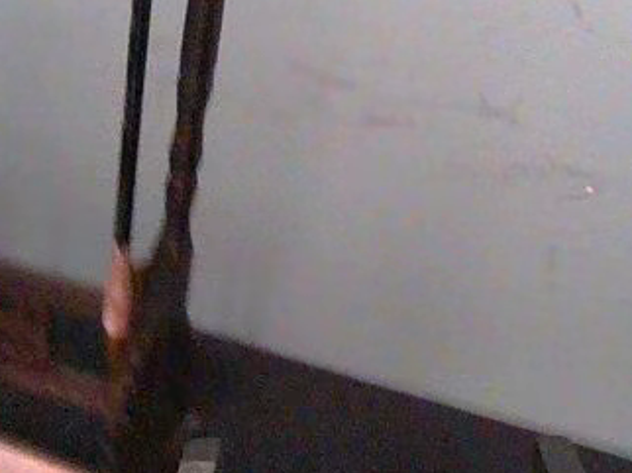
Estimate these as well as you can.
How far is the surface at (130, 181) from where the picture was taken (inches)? Roughly 11.5in.
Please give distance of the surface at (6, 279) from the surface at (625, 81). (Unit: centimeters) 31.0cm or so.
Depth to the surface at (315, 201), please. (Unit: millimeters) 462mm from the camera.
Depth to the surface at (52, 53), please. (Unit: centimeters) It's 48.3cm away.
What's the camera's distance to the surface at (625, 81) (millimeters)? Somewhere near 385mm.
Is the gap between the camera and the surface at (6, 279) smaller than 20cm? No.
